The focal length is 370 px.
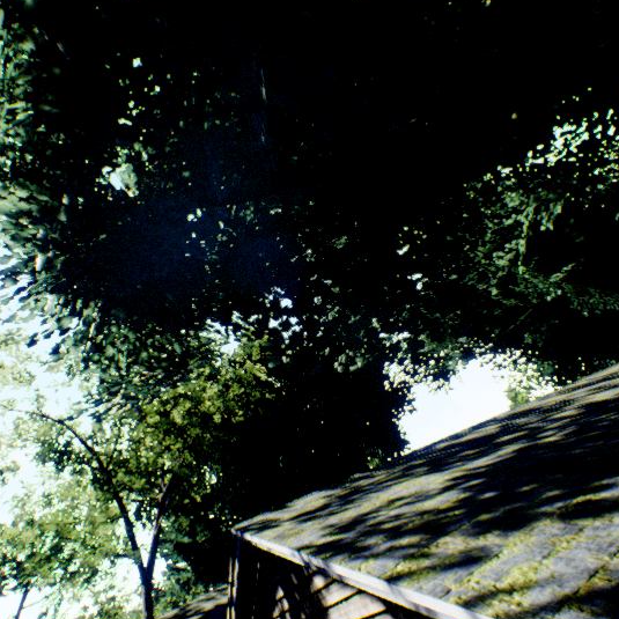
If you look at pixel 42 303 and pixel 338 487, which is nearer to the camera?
pixel 42 303

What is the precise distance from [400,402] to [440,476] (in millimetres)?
32432

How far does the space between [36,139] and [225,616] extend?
2204 inches

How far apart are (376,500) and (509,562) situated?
3271 millimetres

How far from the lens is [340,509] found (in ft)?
19.0

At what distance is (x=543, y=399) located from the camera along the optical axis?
442 inches

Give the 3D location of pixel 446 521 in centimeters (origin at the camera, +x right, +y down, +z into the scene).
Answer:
(137, 211, 376)

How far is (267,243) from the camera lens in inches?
409

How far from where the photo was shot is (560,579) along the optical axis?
2185 millimetres

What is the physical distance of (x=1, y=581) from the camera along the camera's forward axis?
4141 centimetres

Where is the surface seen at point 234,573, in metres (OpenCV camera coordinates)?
(-1.56, 5.48, 7.93)

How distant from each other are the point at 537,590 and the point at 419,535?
160 centimetres

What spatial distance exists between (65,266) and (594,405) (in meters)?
9.44

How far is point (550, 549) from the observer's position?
101 inches

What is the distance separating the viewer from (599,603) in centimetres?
188

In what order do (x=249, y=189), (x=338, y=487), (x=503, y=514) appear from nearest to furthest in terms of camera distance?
(x=503, y=514) < (x=338, y=487) < (x=249, y=189)

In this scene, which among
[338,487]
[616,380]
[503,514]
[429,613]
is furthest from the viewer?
[616,380]

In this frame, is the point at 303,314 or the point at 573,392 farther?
the point at 573,392

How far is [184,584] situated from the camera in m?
32.2

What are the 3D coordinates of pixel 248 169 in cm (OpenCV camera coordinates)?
(-150, -345, 898)

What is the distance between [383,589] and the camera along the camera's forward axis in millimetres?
2984

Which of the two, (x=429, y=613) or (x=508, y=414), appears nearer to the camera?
(x=429, y=613)

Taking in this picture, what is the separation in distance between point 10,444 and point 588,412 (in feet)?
86.1
